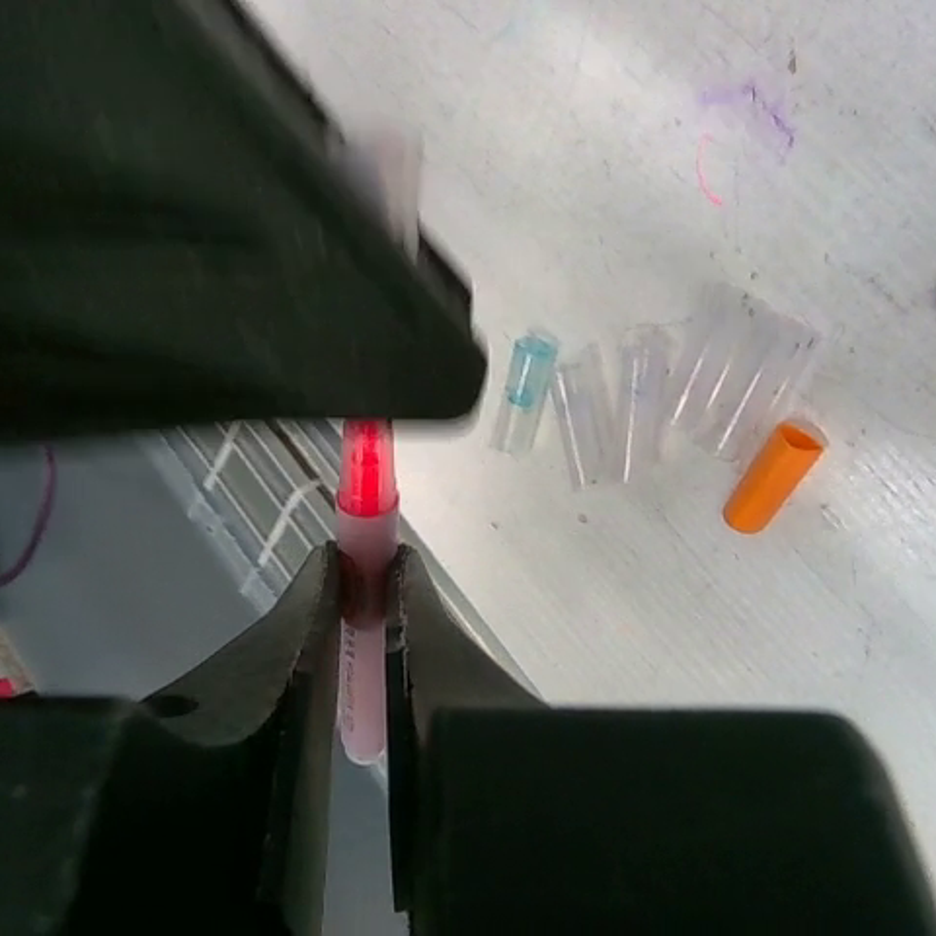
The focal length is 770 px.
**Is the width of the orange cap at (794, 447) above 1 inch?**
Nope.

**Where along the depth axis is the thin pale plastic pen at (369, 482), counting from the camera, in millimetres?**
129 millimetres.

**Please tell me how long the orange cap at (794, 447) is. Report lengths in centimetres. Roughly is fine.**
3 centimetres, roughly.

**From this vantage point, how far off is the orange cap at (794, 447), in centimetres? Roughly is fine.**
19 centimetres.

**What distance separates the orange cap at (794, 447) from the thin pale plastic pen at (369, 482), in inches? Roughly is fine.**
Estimated: 5 inches.

